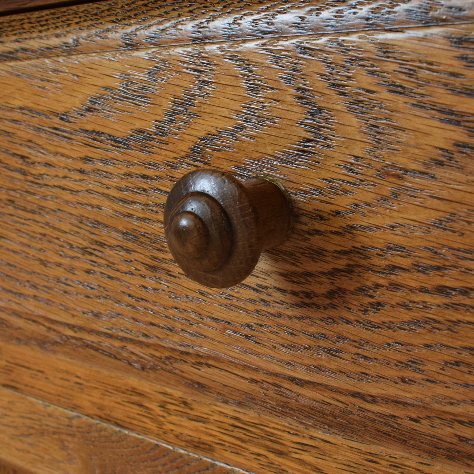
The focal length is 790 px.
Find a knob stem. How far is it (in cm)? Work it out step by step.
Pixel: (269, 210)
Opposite edges: (261, 177), (279, 244)
Span in pixels = √((279 − 261)² + (244 − 177)²) = 69 px
Real span ≈ 1.8 cm
Depth = focal length × real span / span in pixels = 790 × 1.8 / 69 = 20.6 cm
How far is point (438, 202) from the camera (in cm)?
19.4
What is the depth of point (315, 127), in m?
0.204
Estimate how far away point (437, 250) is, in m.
0.197
